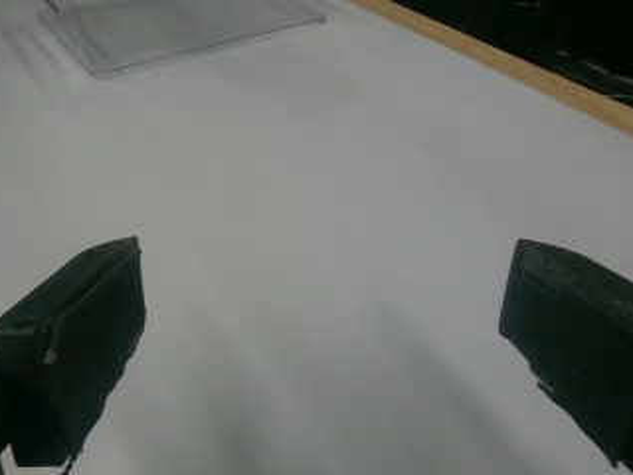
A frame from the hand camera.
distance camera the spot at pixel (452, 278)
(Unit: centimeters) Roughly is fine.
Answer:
approximately 23 centimeters
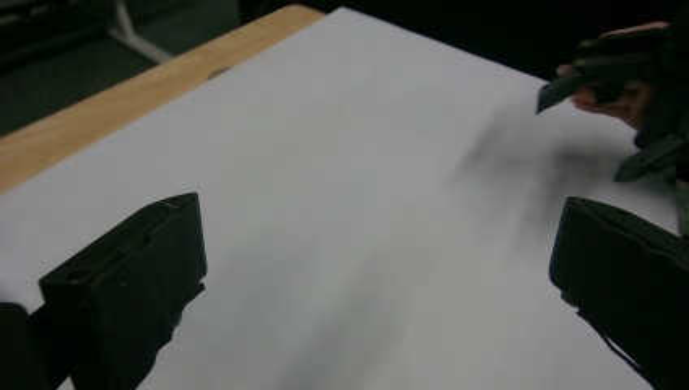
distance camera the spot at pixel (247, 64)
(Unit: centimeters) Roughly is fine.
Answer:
approximately 40 centimeters
